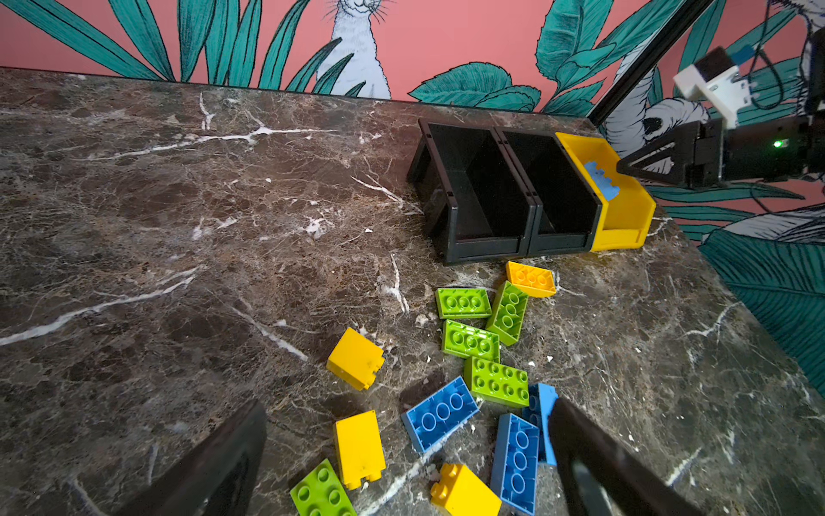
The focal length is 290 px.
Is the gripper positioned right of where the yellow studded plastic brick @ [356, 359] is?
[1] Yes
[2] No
[1]
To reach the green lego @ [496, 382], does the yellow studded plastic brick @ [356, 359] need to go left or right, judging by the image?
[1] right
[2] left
[1]
